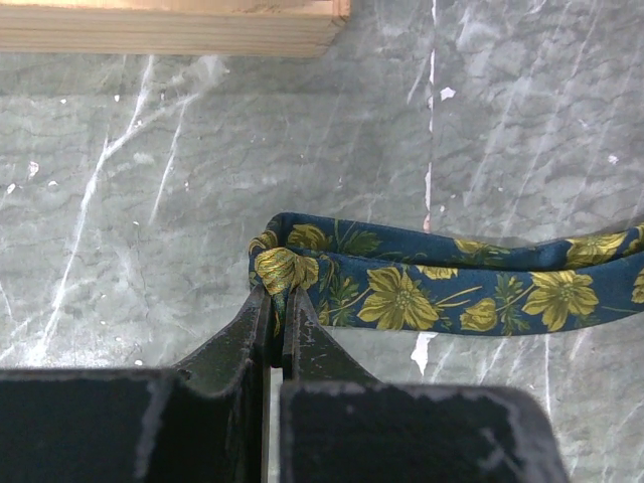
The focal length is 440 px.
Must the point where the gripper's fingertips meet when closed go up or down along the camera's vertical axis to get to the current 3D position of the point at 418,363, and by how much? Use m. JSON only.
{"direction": "down", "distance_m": 0.049}

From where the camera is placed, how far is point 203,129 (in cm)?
20.4

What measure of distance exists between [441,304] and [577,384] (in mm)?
117

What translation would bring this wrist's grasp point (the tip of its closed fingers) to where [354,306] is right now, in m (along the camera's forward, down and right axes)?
(0.067, 0.014, 0.029)

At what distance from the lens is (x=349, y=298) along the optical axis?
21.4cm

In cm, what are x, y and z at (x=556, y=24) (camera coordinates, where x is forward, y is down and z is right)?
(24.4, -11.9, 12.9)

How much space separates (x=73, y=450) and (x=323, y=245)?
19.0 centimetres

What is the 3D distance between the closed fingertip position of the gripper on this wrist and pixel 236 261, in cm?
7.2

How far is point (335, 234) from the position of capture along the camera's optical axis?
0.219 m

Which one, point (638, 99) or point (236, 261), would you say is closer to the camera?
point (236, 261)

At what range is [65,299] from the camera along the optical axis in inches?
7.74

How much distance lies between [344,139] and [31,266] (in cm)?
16.0

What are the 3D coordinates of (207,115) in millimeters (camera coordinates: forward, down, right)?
(204, -60, -54)

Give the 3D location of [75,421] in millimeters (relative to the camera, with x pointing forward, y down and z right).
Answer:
(31, 13, -18)

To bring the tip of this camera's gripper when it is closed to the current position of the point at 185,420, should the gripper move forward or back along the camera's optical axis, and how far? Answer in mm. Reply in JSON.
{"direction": "back", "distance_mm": 109}

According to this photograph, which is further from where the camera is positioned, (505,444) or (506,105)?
(506,105)

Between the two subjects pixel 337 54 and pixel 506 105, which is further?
pixel 506 105

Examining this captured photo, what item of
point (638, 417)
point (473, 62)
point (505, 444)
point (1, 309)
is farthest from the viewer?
point (638, 417)

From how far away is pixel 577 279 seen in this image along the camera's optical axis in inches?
9.48

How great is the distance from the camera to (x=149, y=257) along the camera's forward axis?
20.4 centimetres

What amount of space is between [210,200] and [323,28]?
9.2 cm

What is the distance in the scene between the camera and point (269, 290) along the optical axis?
133 millimetres

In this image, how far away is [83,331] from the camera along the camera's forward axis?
0.200 metres

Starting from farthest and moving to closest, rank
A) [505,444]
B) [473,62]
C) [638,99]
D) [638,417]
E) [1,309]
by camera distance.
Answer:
[638,417] → [638,99] → [473,62] → [1,309] → [505,444]

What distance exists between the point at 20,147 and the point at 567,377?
319 millimetres

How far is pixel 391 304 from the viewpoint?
0.220 meters

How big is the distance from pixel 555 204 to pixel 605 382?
118mm
